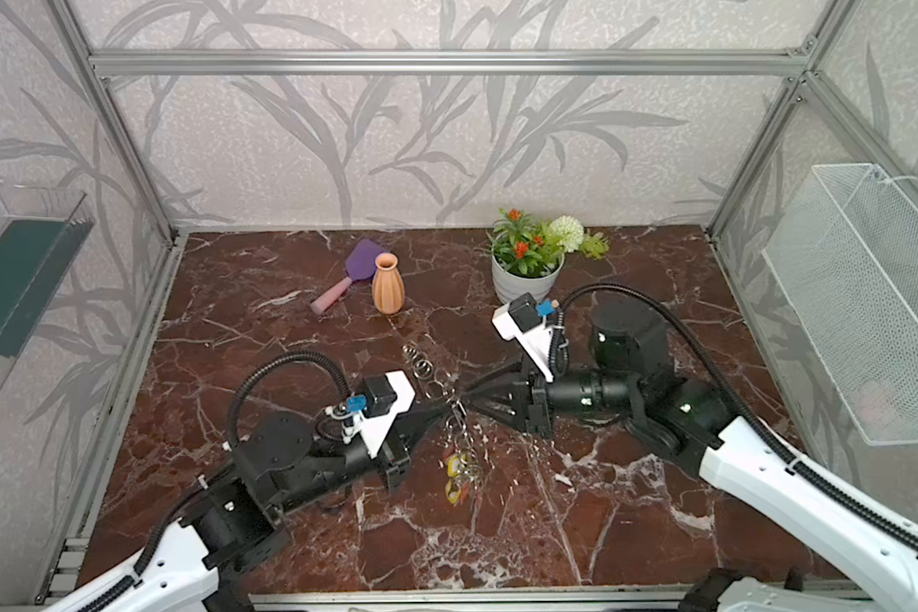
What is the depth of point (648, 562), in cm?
81.8
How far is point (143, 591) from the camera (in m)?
0.488
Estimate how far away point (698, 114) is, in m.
1.069
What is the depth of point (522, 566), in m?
0.815
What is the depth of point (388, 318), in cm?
108.7
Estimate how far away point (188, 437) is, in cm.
94.1
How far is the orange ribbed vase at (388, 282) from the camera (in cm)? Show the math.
Real size: about 12.6 cm
Edges: (388, 249), (388, 315)
Size in the image = 315 - 249 = 66 px
Focal length: about 580 px
Distance = focal length * real size / size in the image = 580 * 12.6 / 66 = 110.7 cm
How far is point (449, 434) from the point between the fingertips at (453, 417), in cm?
2.8
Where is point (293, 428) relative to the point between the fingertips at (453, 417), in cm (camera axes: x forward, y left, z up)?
-11.4, 15.3, 1.6
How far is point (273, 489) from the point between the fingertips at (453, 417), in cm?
21.0
